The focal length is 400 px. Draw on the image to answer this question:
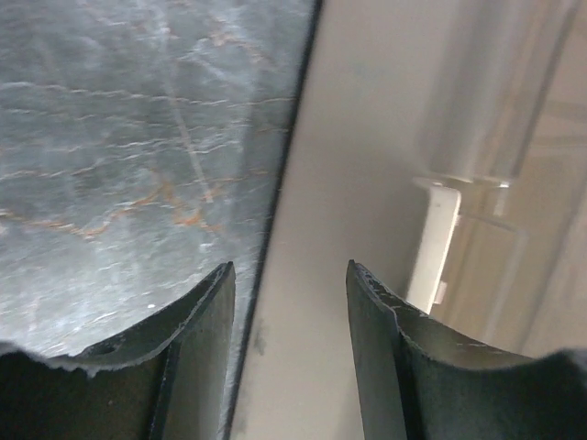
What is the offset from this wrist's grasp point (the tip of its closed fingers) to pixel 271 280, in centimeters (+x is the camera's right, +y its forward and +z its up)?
(-1.3, 9.6, -1.9)

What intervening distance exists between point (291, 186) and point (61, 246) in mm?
124

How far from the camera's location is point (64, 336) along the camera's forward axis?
15.6 cm

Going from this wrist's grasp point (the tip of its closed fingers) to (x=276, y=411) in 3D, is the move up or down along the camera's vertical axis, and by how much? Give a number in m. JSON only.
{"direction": "down", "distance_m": 0.101}

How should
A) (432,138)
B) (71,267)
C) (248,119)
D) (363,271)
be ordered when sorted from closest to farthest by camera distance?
(363,271), (71,267), (432,138), (248,119)

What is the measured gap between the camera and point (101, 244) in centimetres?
15.7

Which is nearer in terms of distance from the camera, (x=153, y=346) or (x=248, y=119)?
(x=153, y=346)

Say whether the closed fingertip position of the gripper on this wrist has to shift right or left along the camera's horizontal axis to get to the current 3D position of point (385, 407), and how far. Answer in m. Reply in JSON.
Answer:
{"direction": "right", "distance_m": 0.020}

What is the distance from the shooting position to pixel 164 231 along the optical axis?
18.1 cm

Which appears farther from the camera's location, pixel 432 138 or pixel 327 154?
pixel 327 154

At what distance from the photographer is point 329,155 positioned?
0.211 metres

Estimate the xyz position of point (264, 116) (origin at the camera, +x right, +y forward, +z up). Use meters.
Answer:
(-0.015, 0.210, 0.055)

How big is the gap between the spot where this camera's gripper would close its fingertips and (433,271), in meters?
0.059

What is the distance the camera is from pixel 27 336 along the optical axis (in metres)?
0.144

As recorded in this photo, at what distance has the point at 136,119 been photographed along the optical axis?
0.499ft

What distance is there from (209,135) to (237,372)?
16.6 cm

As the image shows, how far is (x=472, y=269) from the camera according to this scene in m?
0.179

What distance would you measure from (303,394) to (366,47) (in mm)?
194

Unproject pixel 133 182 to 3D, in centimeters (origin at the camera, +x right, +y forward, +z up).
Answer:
(-6.4, 16.0, 1.5)

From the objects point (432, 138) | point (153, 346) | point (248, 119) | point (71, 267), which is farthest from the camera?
point (248, 119)

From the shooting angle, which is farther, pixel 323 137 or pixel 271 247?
pixel 271 247

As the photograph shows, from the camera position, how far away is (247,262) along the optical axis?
23.8cm

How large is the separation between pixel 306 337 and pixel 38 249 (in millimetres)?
146

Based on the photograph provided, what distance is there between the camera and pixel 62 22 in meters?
0.123

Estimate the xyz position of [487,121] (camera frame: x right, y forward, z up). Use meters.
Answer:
(0.076, 0.154, 0.039)

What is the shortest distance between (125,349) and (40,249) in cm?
9.1

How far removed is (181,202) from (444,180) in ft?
0.383
